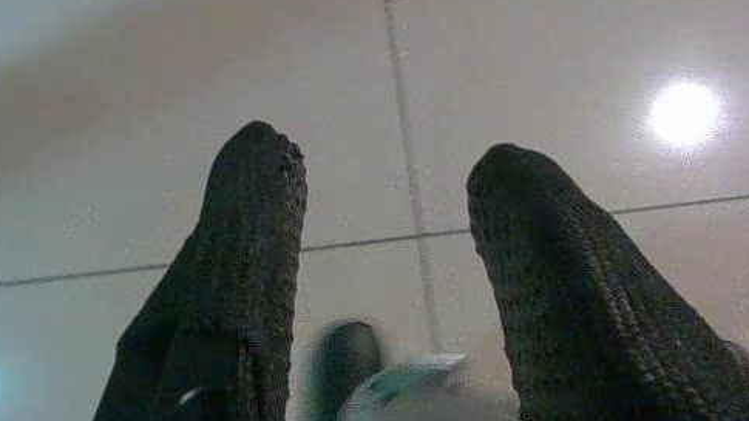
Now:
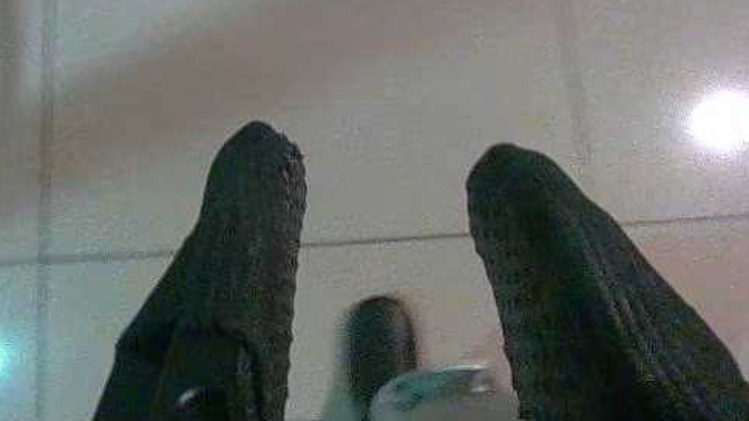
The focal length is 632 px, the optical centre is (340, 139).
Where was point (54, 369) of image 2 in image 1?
out of view
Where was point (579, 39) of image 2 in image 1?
[400, 49]
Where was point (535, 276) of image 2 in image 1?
on the gripper
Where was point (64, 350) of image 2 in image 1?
out of view
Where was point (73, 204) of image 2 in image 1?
out of view
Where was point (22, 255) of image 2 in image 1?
out of view
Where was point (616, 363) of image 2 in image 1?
on the gripper
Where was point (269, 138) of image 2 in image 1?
on the gripper
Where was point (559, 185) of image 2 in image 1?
on the gripper
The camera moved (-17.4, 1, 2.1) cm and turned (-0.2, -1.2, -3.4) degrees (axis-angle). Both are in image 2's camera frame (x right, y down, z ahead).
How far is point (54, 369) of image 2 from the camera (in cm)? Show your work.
Match in image 1: out of view, so can't triangulate
Depth ≈ 61.2 cm
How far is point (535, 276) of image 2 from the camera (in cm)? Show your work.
Match in image 1: it moves with the camera, so can't triangulate
Depth ≈ 7.9 cm
